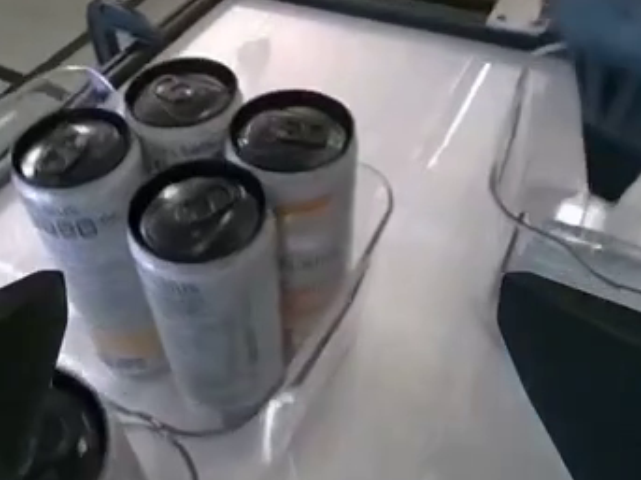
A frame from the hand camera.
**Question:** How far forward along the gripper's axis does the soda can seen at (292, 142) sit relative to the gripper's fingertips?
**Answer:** Approximately 15.5 cm.

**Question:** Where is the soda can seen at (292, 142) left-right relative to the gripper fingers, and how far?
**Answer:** Right 1.3 cm.

